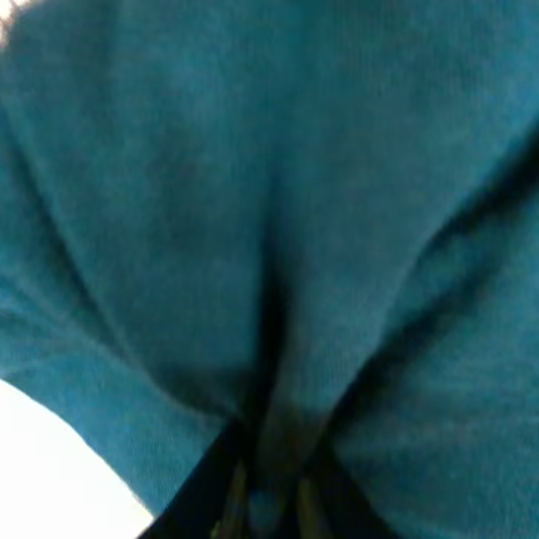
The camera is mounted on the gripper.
Input: sideways and vertical correction to aim the gripper at the navy garment at 396,201 (meters)? Number only. Positive means right and up.
Output: 0.021, 0.048
Input: By how much should the gripper move forward to bring its tips level with the navy garment at 396,201 (meters)? Number only.
Output: 0.006
